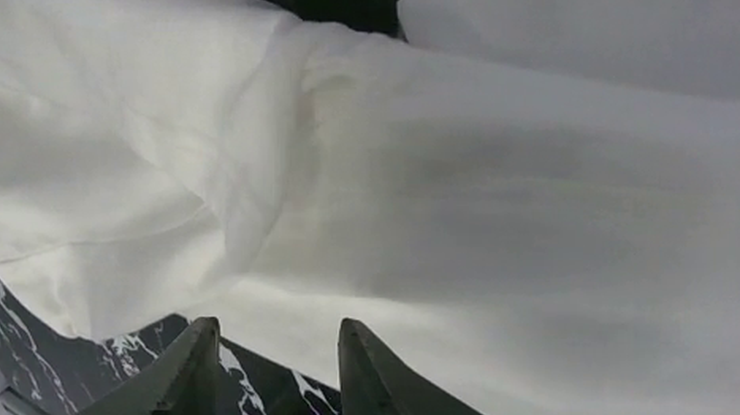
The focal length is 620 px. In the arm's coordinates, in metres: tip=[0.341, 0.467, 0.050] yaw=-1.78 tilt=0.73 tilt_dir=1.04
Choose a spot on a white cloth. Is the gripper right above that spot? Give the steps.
White cloth: at (561, 243)
Going straight down, the gripper lands at: (361, 263)
Gap right in the image ≈ 0.048 m
Gap up in the image ≈ 0.030 m
Image right, in the arm's axes = (cos(yaw), sin(yaw)) = (cos(-1.78), sin(-1.78)) = (-0.208, -0.978)
Image up, in the arm's axes = (-sin(yaw), cos(yaw)) = (0.978, -0.208)
Move = gap right × image right + gap up × image up = 0.048 × (-0.208, -0.978) + 0.030 × (0.978, -0.208) = (0.019, -0.053) m
Goal = tip + move = (0.341, 0.467) + (0.019, -0.053) = (0.360, 0.414) m
Length of the move = √(0.019² + (-0.053)²) = 0.056 m
Lined up (within 0.02 m)? 0.056 ≥ 0.02, so no
